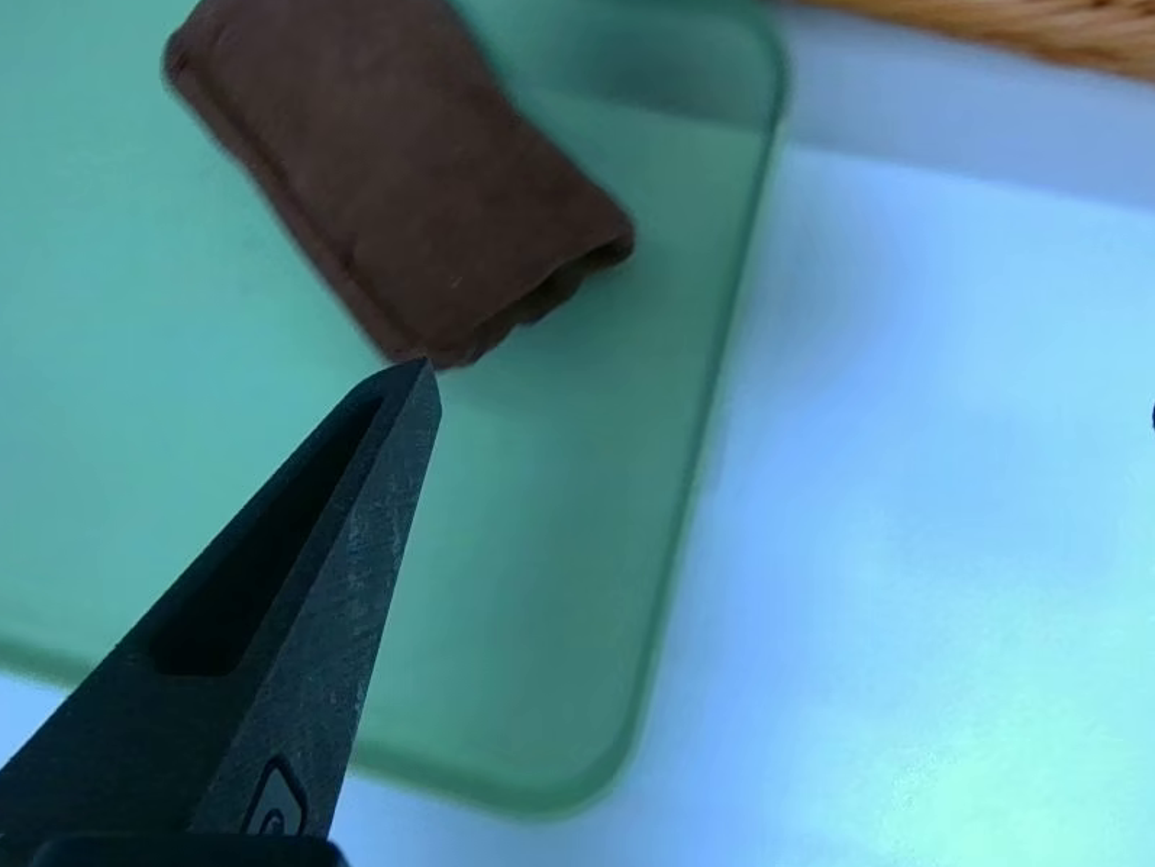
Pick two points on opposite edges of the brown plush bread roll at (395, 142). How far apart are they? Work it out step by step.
Physical size: about 7.1 cm
Opposite edges: (287, 228), (489, 68)
Size in pixels = sqrt((489 - 287)^2 + (228 - 68)^2) = 258 px
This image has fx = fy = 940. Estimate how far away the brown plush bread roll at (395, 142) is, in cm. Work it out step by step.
Depth = focal length * physical size / size in pixels = 940 * 7.1 / 258 = 25.9 cm
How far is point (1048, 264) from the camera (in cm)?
29.5
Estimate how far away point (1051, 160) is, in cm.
29.8
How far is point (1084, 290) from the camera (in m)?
0.294
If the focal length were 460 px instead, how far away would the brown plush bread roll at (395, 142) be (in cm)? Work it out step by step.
Depth = focal length * physical size / size in pixels = 460 * 7.1 / 258 = 12.7 cm
